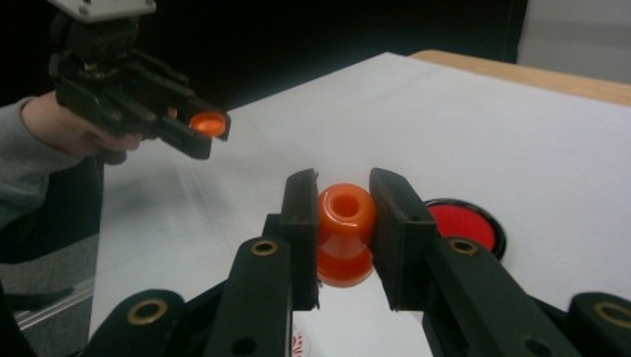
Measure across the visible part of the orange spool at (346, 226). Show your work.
True size ≈ 3.1 cm
Endpoints: (345, 286), (348, 183)
Apparent size = sqrt((348 - 345)^2 + (286 - 183)^2) = 103 px
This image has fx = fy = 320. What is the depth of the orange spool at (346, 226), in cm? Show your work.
Depth = focal length * true size / apparent size = 320 * 3.1 / 103 = 9.6 cm
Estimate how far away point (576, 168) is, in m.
0.257
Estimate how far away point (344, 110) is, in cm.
43.0
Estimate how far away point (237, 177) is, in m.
0.346
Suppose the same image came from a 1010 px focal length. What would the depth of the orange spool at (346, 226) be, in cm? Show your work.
Depth = focal length * true size / apparent size = 1010 * 3.1 / 103 = 30.4 cm
